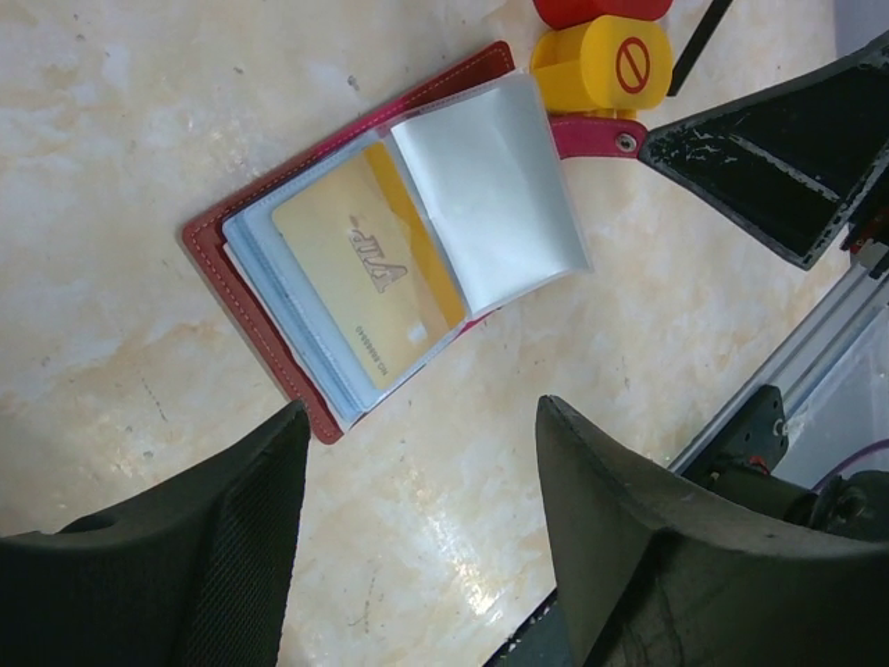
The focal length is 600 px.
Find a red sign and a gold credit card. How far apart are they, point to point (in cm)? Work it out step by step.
Red sign: pixel (631, 68), depth ≈ 27.0 cm
Gold credit card: pixel (349, 225), depth ≈ 22.8 cm
Difference in the image plane ≈ 14.5 cm
Depth difference = 27.0 - 22.8 = 4.2 cm
Distance = sqrt(difference in the image plane^2 + depth difference^2) = sqrt(14.5^2 + 4.2^2) = 15.1 cm
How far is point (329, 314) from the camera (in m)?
0.230
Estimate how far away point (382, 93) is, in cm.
23.9
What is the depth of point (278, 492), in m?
0.105
